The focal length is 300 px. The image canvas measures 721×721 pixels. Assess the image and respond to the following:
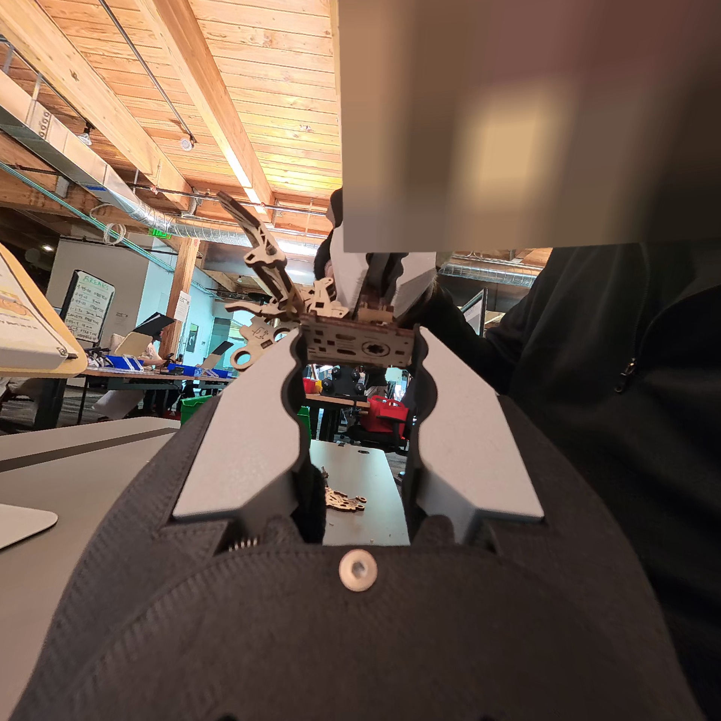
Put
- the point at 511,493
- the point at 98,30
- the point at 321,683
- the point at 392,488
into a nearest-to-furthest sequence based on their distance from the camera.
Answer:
1. the point at 321,683
2. the point at 511,493
3. the point at 392,488
4. the point at 98,30

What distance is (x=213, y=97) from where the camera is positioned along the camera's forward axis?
8.660 ft

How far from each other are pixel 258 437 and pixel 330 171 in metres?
4.372

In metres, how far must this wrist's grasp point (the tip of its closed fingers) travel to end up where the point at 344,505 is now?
0.385

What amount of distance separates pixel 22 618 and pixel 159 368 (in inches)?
137.34

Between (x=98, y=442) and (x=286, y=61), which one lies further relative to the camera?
(x=286, y=61)

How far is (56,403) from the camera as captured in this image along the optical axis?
1687mm

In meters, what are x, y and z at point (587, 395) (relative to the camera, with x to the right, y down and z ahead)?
(0.184, 0.029, 0.246)

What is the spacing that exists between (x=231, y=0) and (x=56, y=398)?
2906 mm

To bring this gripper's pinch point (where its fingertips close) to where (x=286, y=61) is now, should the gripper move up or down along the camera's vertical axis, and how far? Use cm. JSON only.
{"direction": "up", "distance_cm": 247.3}

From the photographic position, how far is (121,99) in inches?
122.30

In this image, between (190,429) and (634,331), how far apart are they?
297 millimetres

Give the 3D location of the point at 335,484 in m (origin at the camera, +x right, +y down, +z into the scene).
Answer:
(-0.045, 0.229, 0.558)

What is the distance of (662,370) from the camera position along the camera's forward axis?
212 mm

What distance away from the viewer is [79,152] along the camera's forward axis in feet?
9.872

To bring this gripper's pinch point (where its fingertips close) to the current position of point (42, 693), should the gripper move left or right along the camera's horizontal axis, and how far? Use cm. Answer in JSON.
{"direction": "left", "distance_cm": 4.3}

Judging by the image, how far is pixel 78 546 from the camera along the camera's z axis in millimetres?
284

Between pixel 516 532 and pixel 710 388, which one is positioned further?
pixel 710 388

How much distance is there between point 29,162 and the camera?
4061mm

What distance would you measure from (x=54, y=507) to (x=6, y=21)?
3.850 m

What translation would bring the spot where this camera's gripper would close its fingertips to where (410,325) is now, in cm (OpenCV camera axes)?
(5.5, -2.4, 18.2)

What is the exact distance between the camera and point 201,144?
356.1cm

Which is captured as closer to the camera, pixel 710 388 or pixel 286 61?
pixel 710 388

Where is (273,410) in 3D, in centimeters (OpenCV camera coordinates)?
(-2.5, 1.4, 8.6)

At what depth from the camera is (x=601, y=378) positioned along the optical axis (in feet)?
0.791

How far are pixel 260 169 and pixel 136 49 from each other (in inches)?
55.61

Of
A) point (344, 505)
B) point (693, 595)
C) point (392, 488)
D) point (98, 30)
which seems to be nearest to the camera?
point (693, 595)
